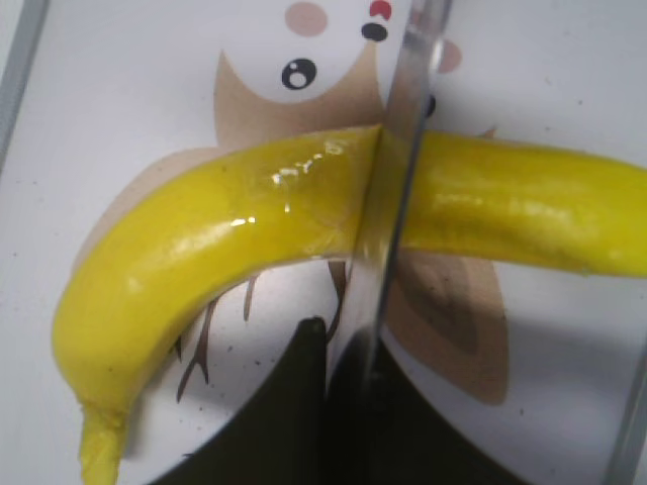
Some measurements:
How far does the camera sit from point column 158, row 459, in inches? about 5.9 inches
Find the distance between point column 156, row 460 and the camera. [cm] about 15.0 centimeters
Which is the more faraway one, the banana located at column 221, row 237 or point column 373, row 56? point column 373, row 56
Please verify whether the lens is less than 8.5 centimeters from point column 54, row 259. nope
